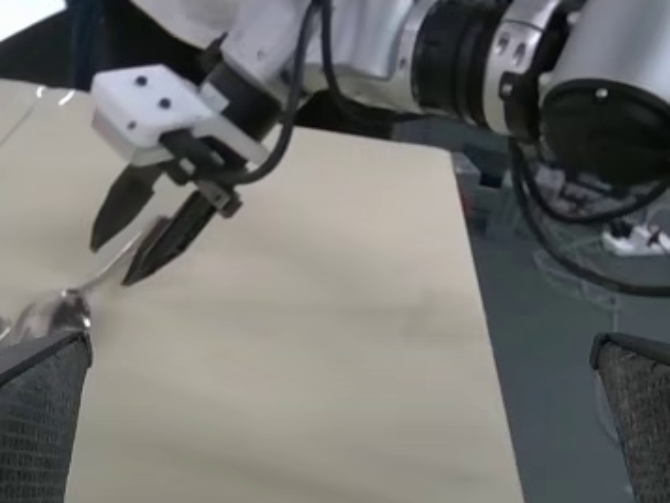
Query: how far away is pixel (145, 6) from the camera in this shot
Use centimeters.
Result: 91 centimeters
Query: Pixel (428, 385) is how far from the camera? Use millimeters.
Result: 444 millimeters
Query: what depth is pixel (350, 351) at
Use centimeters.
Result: 45 centimeters
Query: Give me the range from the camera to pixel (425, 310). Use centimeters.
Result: 51 centimeters
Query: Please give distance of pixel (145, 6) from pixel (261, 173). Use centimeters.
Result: 61 centimeters
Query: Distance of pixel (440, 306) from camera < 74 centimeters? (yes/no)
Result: yes
